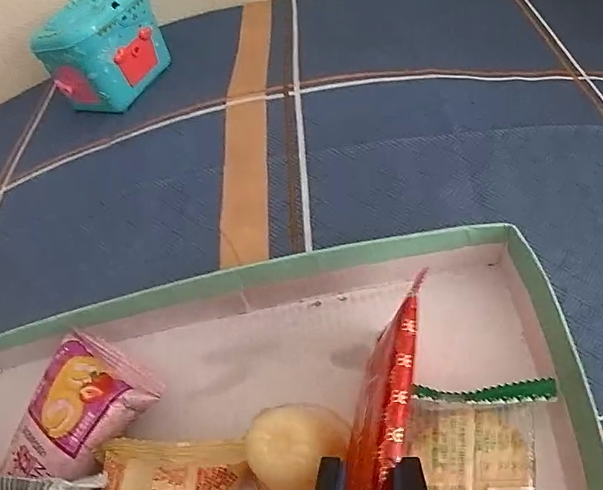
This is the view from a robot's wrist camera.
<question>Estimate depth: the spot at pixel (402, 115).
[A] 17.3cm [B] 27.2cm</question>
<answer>[B] 27.2cm</answer>
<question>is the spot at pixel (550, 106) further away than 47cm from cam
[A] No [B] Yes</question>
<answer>[A] No</answer>
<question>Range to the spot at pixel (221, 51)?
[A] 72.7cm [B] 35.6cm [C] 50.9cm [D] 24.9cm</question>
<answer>[B] 35.6cm</answer>
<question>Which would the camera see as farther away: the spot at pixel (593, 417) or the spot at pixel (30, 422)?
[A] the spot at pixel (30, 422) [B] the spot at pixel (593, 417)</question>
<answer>[A] the spot at pixel (30, 422)</answer>
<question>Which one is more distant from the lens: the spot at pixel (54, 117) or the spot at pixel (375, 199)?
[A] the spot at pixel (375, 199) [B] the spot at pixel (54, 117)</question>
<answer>[B] the spot at pixel (54, 117)</answer>
